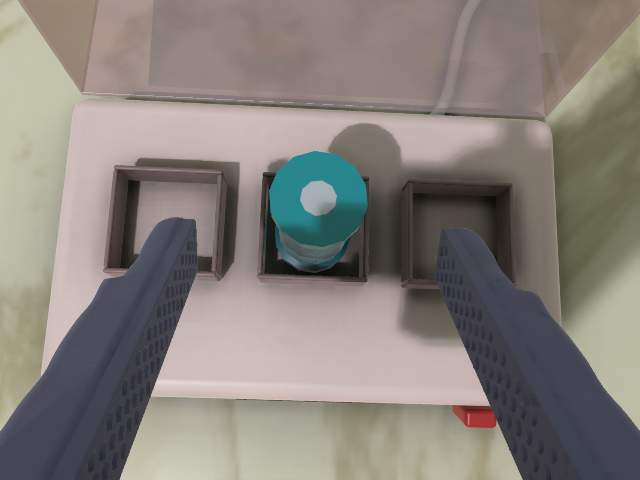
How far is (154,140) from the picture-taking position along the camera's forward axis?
0.811 feet

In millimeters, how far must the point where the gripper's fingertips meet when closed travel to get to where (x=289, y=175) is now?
29

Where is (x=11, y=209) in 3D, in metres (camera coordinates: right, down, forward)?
(-0.152, -0.015, 0.279)

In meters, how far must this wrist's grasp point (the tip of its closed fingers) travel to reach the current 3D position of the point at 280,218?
0.02

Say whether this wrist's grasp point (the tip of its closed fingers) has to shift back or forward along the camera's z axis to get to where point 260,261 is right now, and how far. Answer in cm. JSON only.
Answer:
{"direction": "forward", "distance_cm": 5.5}

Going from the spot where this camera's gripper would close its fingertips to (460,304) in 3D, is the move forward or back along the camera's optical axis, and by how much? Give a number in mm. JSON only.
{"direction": "back", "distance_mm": 25}

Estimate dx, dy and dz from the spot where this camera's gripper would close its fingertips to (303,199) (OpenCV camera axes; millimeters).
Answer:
(-5, -16, 13)

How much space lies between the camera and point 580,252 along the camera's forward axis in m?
0.29

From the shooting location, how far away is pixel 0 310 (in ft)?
0.88

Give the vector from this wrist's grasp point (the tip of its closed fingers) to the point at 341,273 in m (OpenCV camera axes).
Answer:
(0.010, 0.012, 0.072)

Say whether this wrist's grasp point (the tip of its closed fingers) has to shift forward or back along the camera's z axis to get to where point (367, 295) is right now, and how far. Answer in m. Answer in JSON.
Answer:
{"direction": "forward", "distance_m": 0.071}

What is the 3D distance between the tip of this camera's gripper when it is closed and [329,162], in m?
0.03

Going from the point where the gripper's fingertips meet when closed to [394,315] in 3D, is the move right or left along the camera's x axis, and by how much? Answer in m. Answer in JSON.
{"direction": "right", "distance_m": 0.032}

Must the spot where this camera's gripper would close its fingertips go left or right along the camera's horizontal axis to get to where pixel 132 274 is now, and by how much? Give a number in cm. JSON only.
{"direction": "left", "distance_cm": 4.2}

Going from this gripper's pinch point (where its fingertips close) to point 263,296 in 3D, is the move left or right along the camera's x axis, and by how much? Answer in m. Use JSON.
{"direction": "left", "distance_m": 0.023}

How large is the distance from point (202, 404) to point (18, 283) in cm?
10.6

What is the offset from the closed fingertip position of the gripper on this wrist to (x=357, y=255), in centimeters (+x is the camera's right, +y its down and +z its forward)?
(1.7, 0.4, 7.4)

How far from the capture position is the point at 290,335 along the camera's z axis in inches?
9.22

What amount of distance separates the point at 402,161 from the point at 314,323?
81mm

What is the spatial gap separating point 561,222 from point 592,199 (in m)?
0.02
